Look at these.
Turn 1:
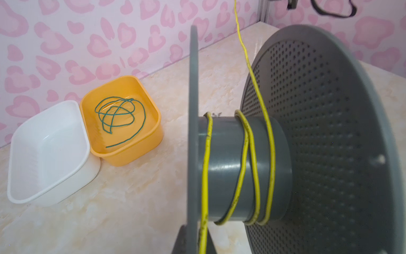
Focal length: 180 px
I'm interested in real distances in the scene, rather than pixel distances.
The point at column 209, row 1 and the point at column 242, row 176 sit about 681 millimeters from each other.
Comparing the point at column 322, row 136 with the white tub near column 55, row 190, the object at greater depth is the white tub near column 55, row 190.
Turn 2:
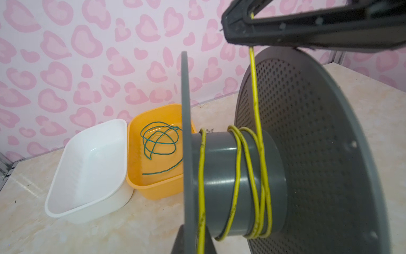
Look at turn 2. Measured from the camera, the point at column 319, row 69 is 89 millimeters away.
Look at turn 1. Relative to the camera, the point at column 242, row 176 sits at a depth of 110 millimeters.
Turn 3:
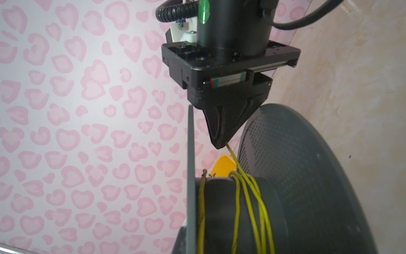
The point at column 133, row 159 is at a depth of 595 millimeters.
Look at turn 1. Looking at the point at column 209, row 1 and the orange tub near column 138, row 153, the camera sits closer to the orange tub near column 138, row 153.
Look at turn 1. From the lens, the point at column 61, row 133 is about 474 millimeters away.
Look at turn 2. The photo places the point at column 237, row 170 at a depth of 115 millimeters.
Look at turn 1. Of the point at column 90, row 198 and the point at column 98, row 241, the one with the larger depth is the point at column 90, row 198.
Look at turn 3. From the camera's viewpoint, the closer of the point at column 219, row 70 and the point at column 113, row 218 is the point at column 219, row 70.
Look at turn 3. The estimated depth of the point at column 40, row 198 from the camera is 548 millimeters.
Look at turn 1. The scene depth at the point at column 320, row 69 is 93 millimeters.
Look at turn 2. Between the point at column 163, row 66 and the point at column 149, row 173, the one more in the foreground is the point at column 149, row 173.
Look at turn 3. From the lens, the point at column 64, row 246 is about 584 millimeters away.
